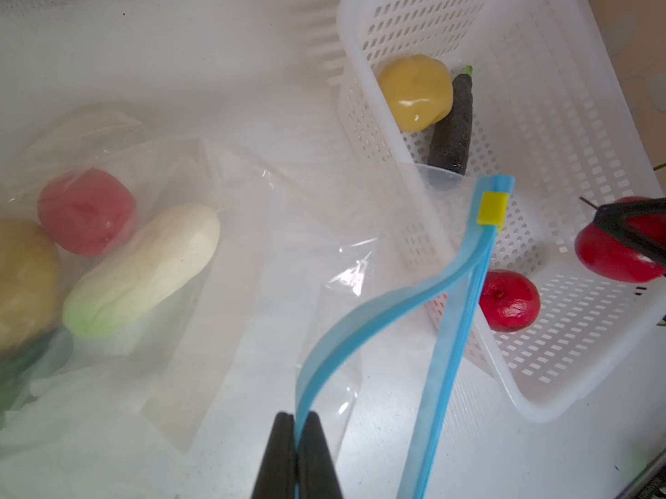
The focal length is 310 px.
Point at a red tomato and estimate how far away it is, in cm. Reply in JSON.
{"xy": [86, 207], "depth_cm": 21.7}
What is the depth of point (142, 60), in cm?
28.6
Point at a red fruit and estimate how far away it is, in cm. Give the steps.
Position in the image: (510, 295)
Edges: (509, 271), (509, 331)
Apparent span = 331 - 271 = 60 px
Real span: about 5.6 cm
Depth = focal length * real span / apparent span = 310 * 5.6 / 60 = 28.9 cm
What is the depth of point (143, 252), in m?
0.219
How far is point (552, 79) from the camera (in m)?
0.327
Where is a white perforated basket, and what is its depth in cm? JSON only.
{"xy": [553, 127], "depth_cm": 34.0}
